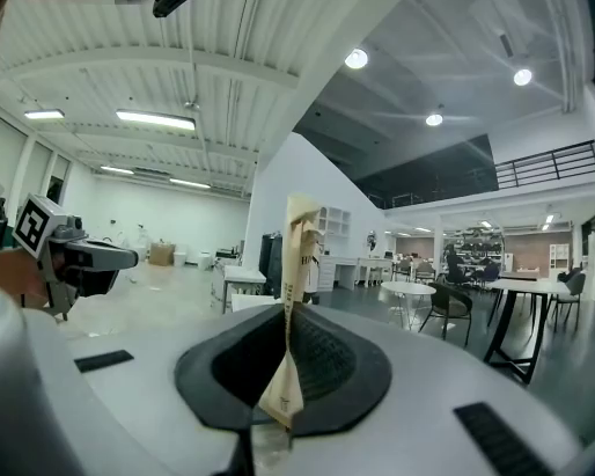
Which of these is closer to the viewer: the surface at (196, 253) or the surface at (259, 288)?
The surface at (259, 288)
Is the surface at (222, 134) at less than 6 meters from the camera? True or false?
True
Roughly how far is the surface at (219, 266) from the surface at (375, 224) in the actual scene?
4.46 meters
